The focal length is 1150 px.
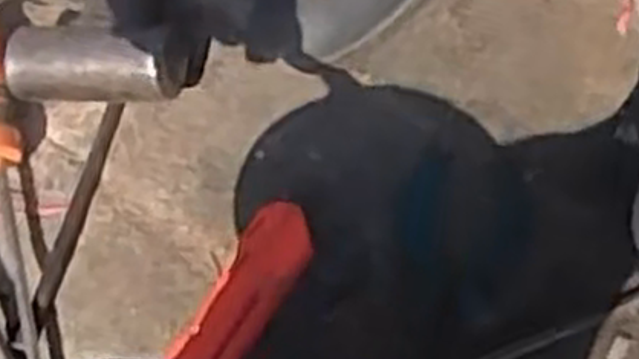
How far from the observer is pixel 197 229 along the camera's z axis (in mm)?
575

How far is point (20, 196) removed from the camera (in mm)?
585

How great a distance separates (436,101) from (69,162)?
0.648 ft

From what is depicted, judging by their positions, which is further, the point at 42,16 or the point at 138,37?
the point at 42,16

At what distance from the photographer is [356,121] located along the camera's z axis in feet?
1.990

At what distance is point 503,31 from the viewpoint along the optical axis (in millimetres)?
633

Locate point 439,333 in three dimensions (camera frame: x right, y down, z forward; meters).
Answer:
(0.052, 0.068, 0.519)

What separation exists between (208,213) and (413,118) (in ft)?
0.391

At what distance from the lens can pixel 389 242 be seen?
0.564m

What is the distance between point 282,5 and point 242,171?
0.323 feet

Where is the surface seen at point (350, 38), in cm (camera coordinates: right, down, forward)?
(1.6, -7.4, 59.9)

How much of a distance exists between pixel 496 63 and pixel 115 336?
24.7 cm

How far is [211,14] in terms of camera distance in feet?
2.135

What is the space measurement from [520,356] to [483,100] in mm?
145

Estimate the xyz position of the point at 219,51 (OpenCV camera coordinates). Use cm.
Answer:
(-5.6, -7.1, 63.2)

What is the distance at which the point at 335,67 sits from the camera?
2.028 ft

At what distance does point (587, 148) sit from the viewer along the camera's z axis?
58.4cm

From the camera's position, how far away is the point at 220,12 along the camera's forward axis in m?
0.650

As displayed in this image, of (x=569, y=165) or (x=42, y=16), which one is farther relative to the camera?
(x=42, y=16)

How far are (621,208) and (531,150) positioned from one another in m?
0.052
